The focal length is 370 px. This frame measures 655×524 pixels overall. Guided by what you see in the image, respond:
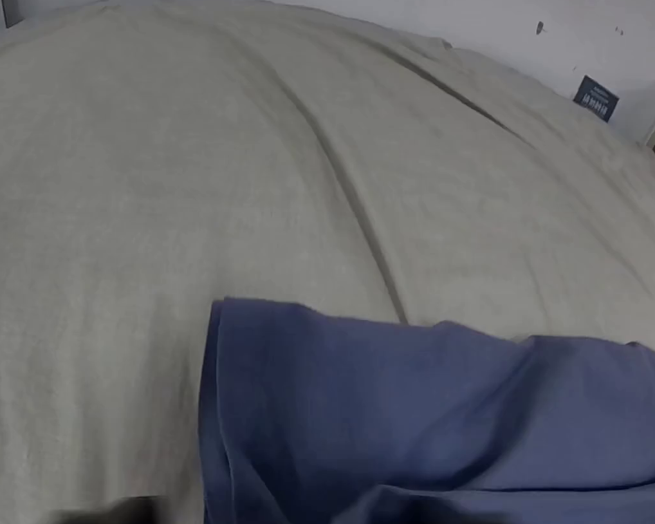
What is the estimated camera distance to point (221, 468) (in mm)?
117

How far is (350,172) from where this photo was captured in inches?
10.17

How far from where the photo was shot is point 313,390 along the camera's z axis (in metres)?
0.136

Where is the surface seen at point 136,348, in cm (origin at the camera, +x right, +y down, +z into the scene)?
(-8.1, 3.5, 13.9)

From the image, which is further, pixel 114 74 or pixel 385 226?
pixel 114 74

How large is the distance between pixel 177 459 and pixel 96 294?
3.51 inches

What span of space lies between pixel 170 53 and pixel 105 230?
0.319 metres

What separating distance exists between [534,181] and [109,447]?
0.413 m

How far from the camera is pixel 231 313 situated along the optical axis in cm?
15.7

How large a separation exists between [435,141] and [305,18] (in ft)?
1.703

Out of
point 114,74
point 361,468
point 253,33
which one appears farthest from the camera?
point 253,33

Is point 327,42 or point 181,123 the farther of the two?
point 327,42

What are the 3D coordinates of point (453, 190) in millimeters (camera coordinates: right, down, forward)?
(99, -59, 281)

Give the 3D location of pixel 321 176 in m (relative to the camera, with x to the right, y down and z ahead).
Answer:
(-0.003, -0.058, 0.247)

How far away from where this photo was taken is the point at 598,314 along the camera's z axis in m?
0.244

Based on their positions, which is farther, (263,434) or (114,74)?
(114,74)

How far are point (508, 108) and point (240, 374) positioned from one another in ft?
1.887

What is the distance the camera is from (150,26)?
1.586ft

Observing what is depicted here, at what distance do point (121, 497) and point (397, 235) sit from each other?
200 millimetres

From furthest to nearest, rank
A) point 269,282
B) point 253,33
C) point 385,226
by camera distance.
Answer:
point 253,33, point 385,226, point 269,282

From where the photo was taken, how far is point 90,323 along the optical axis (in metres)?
0.140

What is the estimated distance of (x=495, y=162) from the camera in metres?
0.345

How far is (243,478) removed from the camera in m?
0.115
